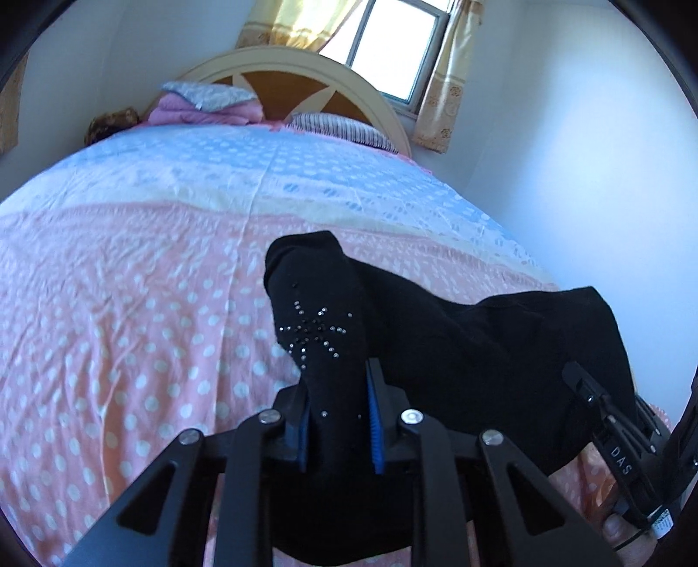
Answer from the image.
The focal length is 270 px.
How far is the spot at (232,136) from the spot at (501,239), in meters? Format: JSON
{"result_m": 0.924}
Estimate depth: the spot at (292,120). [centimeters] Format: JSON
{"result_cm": 131.1}
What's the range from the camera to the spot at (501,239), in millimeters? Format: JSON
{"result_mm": 626}
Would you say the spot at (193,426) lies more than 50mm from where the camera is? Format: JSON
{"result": true}
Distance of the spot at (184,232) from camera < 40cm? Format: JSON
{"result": true}
